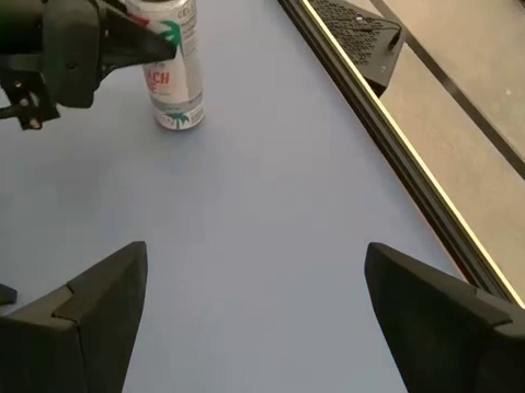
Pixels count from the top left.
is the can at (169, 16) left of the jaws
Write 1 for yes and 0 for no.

1

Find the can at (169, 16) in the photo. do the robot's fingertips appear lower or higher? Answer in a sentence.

The robot's fingertips are lower in the photo.

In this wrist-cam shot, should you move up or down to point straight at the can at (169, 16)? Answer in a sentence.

To be aimed dead at the can at (169, 16), I should move in my camera view up.

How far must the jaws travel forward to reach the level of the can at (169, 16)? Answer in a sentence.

The along-axis distance from the fingertips to the can at (169, 16) works out to 8.4 inches.

